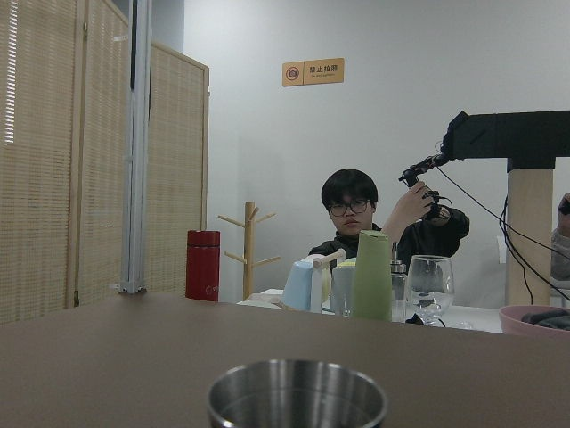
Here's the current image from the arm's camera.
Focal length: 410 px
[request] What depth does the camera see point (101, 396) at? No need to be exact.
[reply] 36 cm
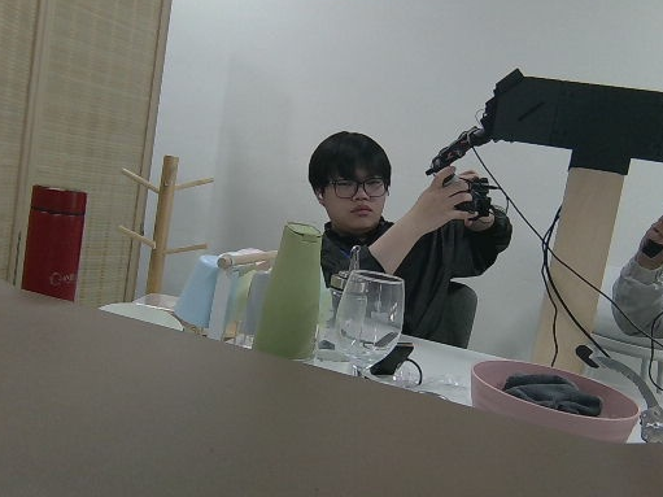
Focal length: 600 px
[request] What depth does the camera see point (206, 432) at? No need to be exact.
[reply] 43 cm
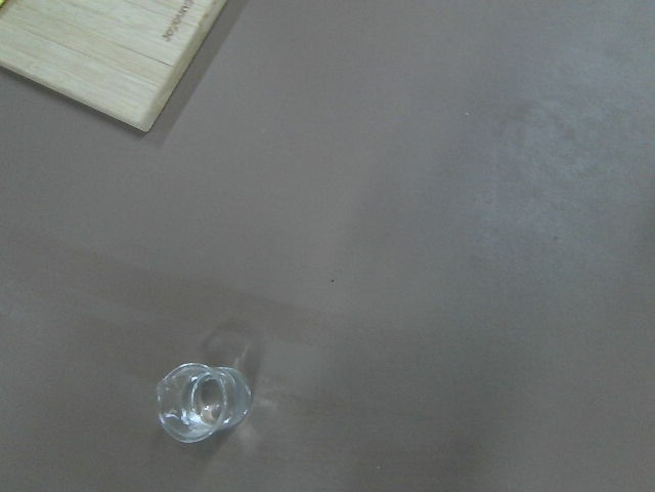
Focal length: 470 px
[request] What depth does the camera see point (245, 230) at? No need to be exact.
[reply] 40 cm
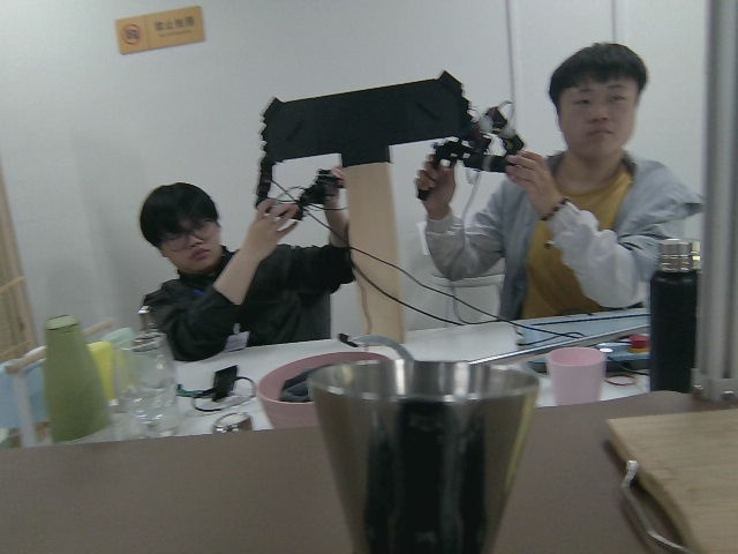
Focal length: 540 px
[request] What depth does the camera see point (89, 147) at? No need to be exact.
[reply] 247 cm
